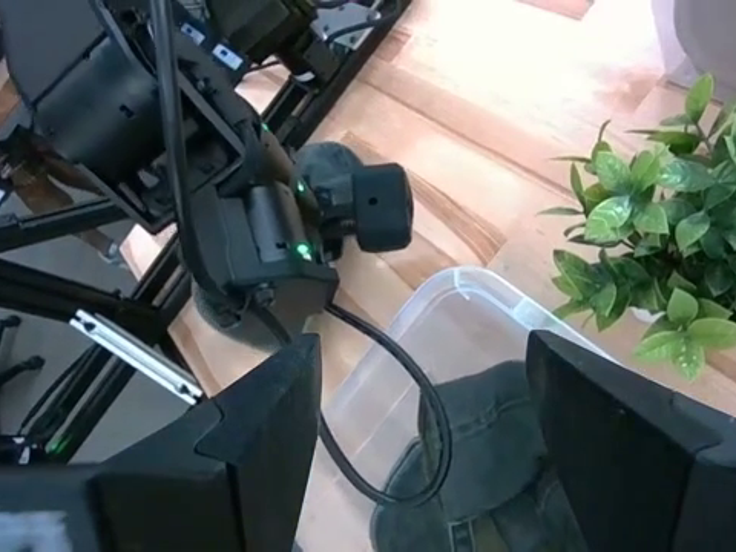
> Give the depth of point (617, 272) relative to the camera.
It's 0.244 meters away.
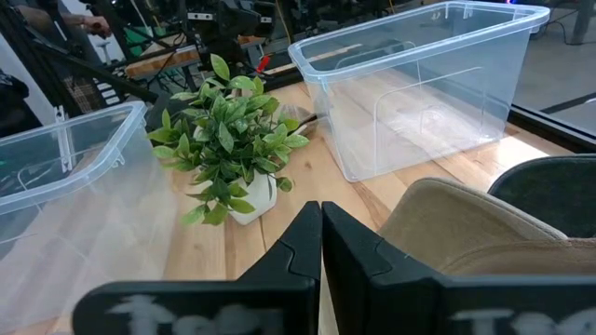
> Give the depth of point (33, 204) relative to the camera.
It's 0.221 meters away.
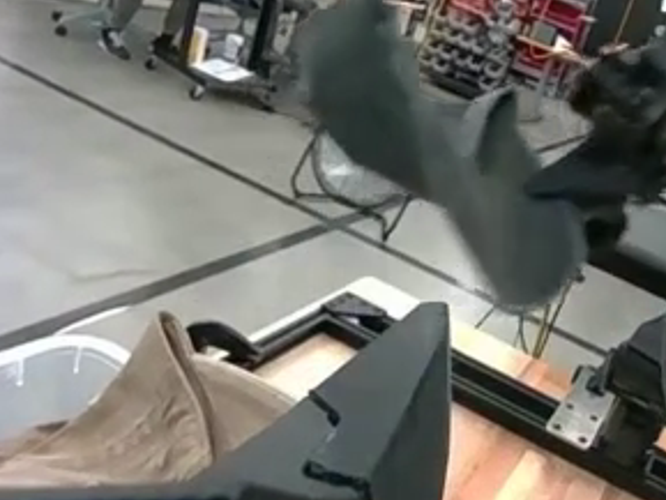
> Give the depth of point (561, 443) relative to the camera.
It's 0.686 meters away.
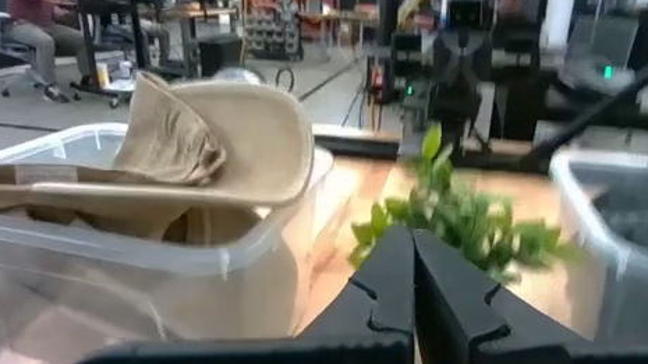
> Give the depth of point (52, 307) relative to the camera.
It's 0.331 meters away.
